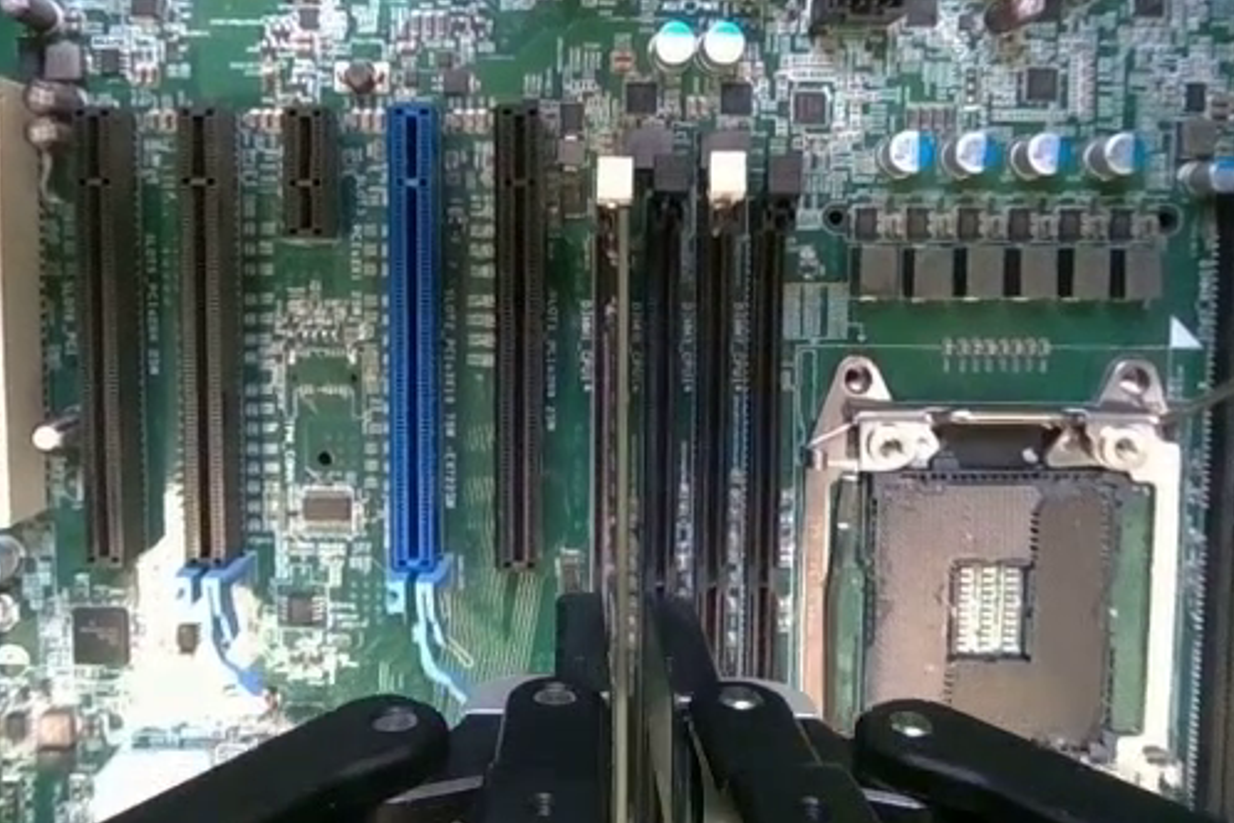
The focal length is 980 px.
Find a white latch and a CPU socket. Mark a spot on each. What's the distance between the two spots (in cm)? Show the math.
White latch: pixel (618, 179), depth ~ 17.7 cm
CPU socket: pixel (989, 576), depth ~ 19.6 cm
Gap in the image plane ~ 10.8 cm
Depth gap = 19.6 - 17.7 = 1.9 cm
Distance = sqrt(gap in the image plane**2 + depth gap**2) = sqrt(10.8**2 + 1.9**2) = 11.0 cm
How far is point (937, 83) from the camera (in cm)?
19.2
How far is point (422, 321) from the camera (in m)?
0.189
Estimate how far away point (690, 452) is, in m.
0.195
